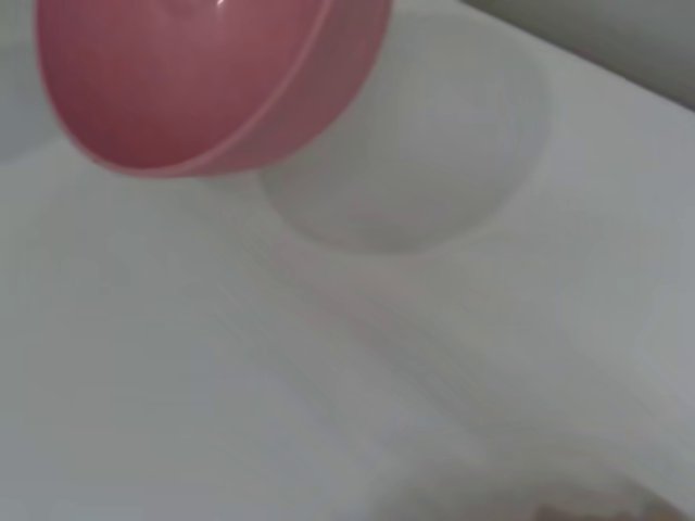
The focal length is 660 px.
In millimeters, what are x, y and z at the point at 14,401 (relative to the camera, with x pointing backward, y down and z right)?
(-320, 67, -164)

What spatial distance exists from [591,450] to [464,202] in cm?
12.7

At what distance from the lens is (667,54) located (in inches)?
13.97

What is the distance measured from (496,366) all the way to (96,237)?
21.7 centimetres

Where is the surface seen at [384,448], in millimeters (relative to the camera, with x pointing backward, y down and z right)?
(-284, 80, 13)

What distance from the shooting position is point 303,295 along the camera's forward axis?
0.319 m

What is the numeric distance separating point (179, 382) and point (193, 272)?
0.056 m

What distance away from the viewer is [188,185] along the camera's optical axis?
356mm

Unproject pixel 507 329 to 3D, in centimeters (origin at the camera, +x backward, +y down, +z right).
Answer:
(-29.6, 3.0, 6.9)

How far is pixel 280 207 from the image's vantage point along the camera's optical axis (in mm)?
341

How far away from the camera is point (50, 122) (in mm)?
389

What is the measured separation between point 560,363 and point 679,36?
0.190 m

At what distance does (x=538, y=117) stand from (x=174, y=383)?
0.223 m

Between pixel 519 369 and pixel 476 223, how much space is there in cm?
7.5

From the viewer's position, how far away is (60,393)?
317 millimetres

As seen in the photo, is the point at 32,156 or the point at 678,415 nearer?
the point at 678,415

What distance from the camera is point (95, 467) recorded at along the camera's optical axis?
0.985ft

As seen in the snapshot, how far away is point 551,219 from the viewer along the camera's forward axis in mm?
314

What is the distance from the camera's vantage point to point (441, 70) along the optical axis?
36.0 cm
